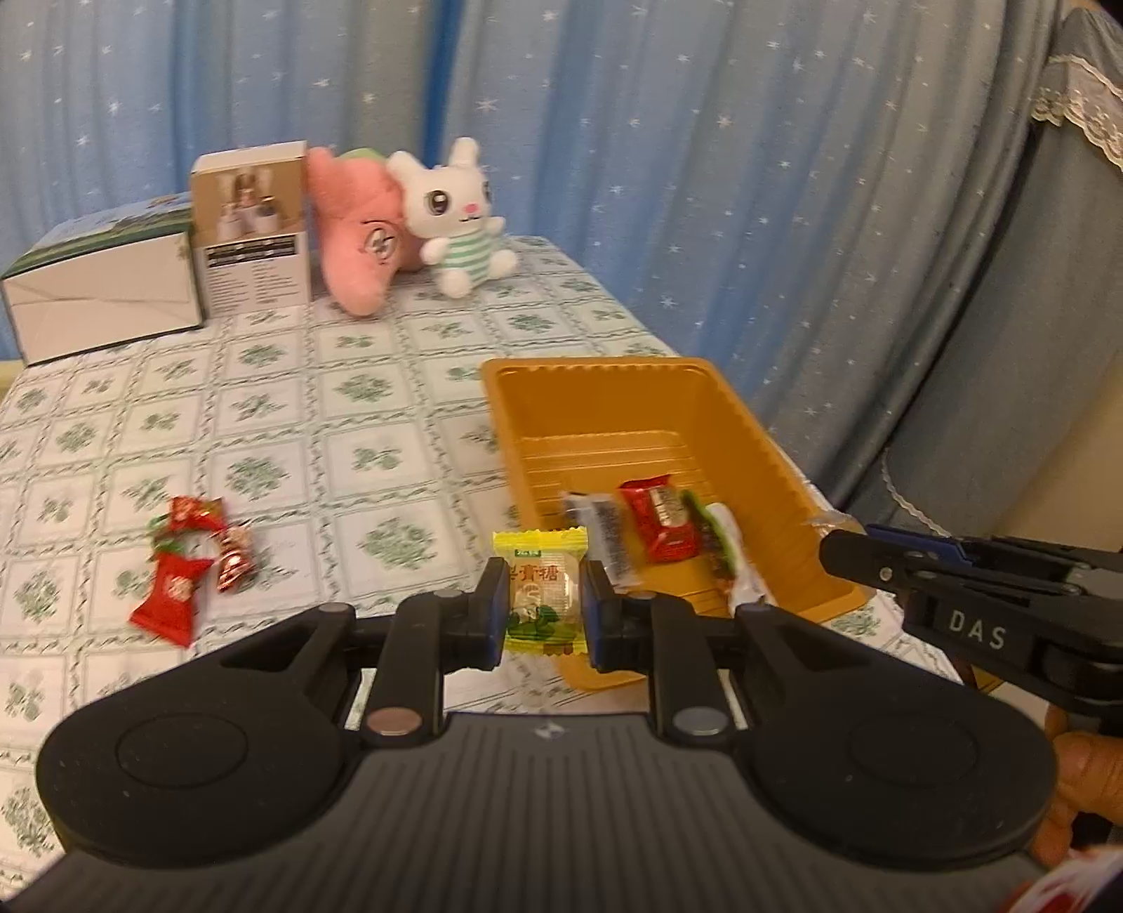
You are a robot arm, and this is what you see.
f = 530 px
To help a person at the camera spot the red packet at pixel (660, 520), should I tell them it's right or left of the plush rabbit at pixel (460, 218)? right
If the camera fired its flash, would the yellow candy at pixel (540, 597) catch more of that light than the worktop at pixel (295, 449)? yes
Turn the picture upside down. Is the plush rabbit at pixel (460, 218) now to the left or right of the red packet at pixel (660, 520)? right
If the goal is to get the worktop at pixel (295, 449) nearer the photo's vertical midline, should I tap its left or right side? left
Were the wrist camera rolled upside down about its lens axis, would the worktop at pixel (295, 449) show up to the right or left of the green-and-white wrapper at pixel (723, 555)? right
